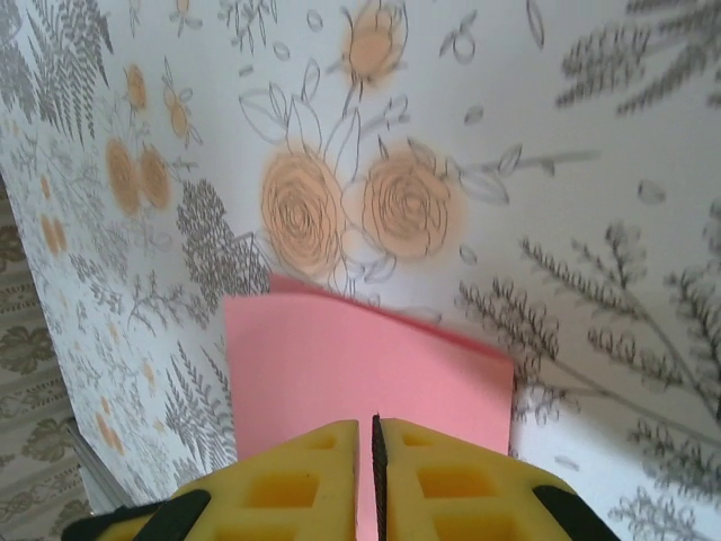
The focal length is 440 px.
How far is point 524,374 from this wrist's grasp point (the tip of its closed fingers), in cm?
3.7

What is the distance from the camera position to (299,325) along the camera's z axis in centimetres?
15.4

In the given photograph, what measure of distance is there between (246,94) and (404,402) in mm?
108

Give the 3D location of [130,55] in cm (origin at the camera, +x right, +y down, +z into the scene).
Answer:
(-10.2, -9.3, 18.9)

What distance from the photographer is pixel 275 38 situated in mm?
124

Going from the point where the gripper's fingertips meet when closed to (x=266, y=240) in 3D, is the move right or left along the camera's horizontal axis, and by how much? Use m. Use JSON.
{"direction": "left", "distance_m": 0.035}

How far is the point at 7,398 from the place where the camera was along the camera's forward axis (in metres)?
0.578

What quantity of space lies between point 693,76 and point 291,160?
0.325 feet

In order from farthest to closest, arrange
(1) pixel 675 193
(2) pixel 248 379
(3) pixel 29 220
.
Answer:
(3) pixel 29 220 > (2) pixel 248 379 > (1) pixel 675 193

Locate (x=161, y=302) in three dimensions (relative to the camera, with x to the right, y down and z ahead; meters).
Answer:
(-0.110, 0.018, 0.239)

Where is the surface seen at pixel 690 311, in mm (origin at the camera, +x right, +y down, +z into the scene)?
(55, 7, 73)

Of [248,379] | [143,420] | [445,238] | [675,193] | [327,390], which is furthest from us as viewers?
[143,420]

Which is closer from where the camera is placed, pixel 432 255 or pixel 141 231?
pixel 432 255

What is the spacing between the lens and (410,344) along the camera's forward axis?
0.119 m

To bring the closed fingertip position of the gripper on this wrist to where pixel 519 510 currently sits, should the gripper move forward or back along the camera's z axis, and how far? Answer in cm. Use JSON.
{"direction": "back", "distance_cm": 3.6}

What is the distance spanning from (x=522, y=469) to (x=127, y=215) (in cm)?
23.9

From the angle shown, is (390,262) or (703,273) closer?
(703,273)

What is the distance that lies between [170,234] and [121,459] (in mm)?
331

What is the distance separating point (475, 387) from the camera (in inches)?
4.25

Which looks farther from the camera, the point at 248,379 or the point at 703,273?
the point at 248,379

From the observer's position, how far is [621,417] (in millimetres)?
86

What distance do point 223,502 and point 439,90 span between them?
8.6 centimetres

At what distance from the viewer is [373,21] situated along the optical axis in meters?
0.101

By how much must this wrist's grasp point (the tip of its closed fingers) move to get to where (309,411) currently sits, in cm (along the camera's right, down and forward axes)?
(-2.2, 1.7, 7.1)

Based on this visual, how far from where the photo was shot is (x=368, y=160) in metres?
0.113

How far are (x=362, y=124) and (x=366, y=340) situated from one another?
61 millimetres

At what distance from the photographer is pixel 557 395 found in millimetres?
94
